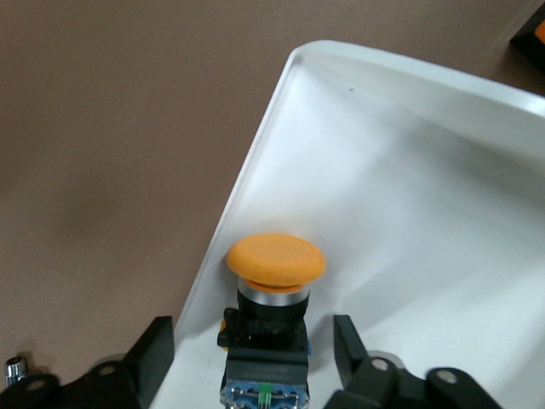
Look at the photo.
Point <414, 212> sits 14 centimetres from the camera.
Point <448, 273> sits 15 centimetres from the camera.
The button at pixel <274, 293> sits 12 centimetres from the camera.
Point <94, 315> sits 40 centimetres from the camera.
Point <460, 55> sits 33 centimetres from the camera.
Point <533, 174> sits 13 centimetres from the camera.
